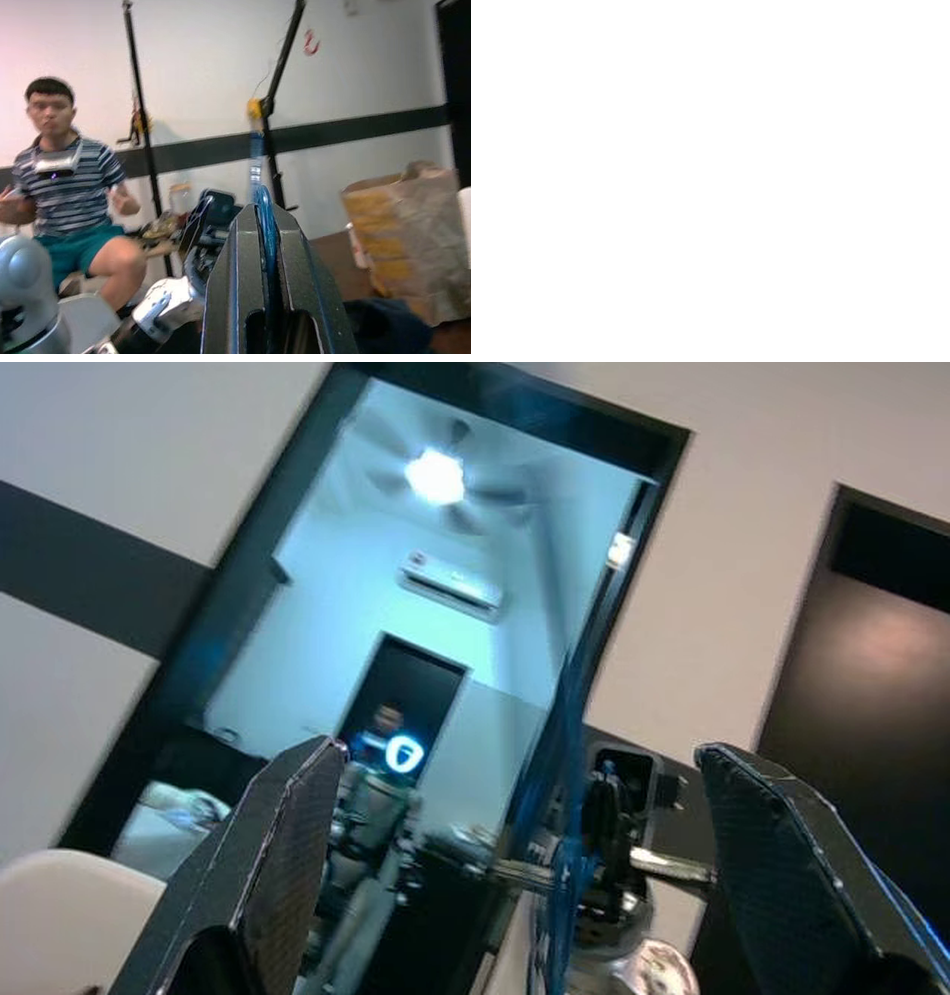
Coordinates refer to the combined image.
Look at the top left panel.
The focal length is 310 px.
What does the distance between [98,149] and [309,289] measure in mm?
1254

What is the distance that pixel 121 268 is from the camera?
1046 mm

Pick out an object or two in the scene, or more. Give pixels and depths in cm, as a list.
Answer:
- seated person [67, 190]: 114.5 cm

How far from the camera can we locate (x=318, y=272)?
7.5 centimetres

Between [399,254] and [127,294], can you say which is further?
[127,294]

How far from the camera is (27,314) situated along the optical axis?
0.306m

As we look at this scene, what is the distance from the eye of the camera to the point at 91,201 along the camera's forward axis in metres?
1.180

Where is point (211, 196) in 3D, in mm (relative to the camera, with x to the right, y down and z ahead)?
(-25, 20, 329)

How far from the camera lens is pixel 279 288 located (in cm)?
7.6

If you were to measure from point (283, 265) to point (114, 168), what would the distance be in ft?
4.115

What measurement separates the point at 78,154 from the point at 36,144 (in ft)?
0.552

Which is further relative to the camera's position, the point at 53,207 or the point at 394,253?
the point at 53,207

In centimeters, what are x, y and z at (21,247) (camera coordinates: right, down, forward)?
(-21.1, 6.9, 30.7)

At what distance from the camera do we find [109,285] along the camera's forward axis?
105.3 cm

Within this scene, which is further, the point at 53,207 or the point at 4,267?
the point at 53,207

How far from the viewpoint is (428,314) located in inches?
22.30

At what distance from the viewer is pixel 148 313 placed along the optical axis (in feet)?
1.205

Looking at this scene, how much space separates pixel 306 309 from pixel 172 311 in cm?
33.8
